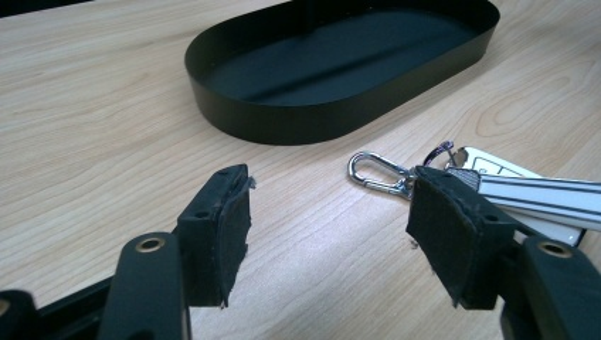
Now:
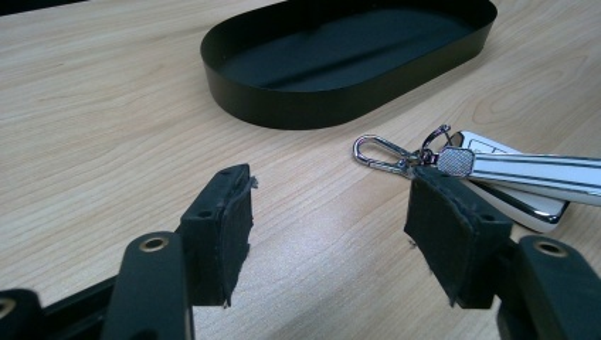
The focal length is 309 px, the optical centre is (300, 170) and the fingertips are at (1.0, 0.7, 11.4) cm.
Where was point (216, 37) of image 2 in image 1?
[203, 44]
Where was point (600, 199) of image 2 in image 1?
out of view
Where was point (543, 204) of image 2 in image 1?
[556, 232]
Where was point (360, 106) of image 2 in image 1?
[356, 119]
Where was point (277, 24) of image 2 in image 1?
[268, 29]
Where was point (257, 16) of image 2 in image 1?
[248, 20]
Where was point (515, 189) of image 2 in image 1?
[527, 215]
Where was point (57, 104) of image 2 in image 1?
[32, 117]
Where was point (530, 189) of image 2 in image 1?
[544, 216]
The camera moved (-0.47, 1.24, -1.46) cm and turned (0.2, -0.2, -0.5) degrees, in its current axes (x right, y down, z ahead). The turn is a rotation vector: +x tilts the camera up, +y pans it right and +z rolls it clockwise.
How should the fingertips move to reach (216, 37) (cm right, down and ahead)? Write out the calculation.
Same point in image 1: (203, 44)
Lens distortion: small, but the shift is too small to rely on once the turn is undone
Estimated depth ≈ 26.2 cm
Right of the camera = (x - centre x) · depth / focal length = (216 - 300) · 26.2 / 309 = -7.1 cm
Down from the camera = (y - centre y) · depth / focal length = (37 - 170) · 26.2 / 309 = -11.3 cm
From the fingertips = (right, down, depth) - fingertips = (-7.1, -11.3, 26.2) - (1.0, 0.7, 11.4) = (-8.1, -12.0, 14.8) cm
If I closed now, would that point be between the fingertips? no
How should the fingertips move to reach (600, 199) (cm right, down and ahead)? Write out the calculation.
Same point in image 1: out of view, so can't triangulate
Estimated depth ≈ 13.4 cm
Right of the camera = (x - centre x) · depth / focal length = (600 - 300) · 13.4 / 309 = 13.0 cm
Down from the camera = (y - centre y) · depth / focal length = (199 - 170) · 13.4 / 309 = 1.3 cm
From the fingertips = (right, down, depth) - fingertips = (13.0, 1.3, 13.4) - (1.0, 0.7, 11.4) = (12.0, 0.6, 2.0) cm
If I closed now, would that point be between the fingertips? no
